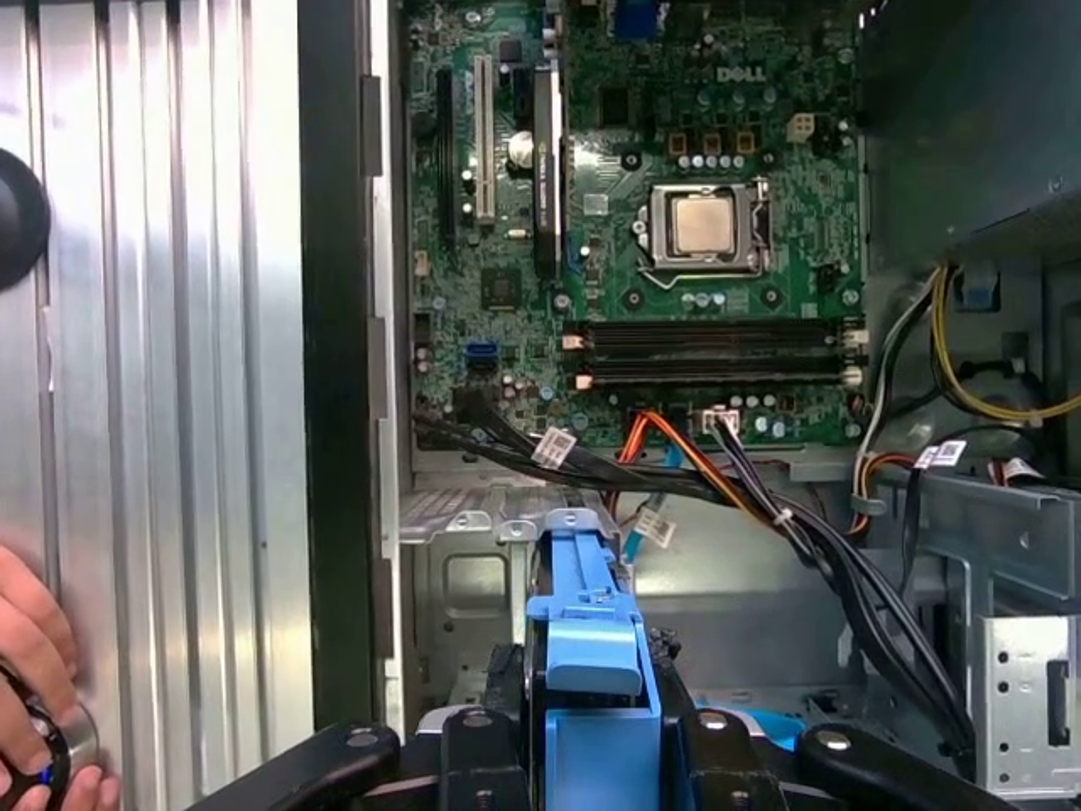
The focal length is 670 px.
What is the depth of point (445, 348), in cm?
35.9
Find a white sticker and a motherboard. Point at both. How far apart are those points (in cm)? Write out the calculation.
White sticker: pixel (558, 443), depth ≈ 29.2 cm
Motherboard: pixel (635, 169), depth ≈ 36.0 cm
Offset in the image plane ≈ 15.1 cm
Depth offset = 36.0 − 29.2 = 6.8 cm
Straight-line distance = √(offset in the image plane² + depth offset²) = √(15.1² + 6.8²) = 16.6 cm
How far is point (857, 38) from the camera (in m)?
0.36
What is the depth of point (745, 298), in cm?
36.1
